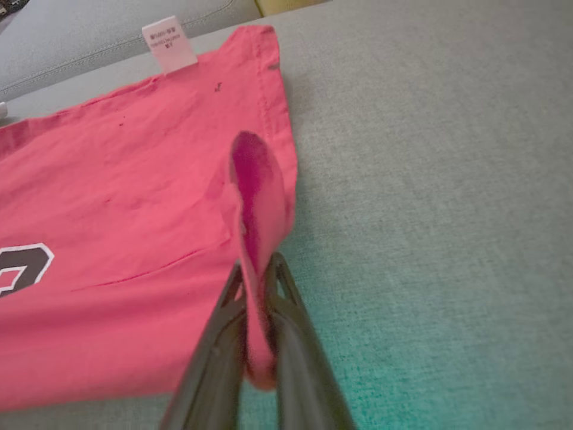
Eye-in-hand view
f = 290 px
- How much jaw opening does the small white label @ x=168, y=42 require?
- 2.5 centimetres
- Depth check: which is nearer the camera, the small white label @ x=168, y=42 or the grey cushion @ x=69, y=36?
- the small white label
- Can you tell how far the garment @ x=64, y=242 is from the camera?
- 16.2 centimetres
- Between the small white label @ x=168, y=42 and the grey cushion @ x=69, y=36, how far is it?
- 42.0 centimetres
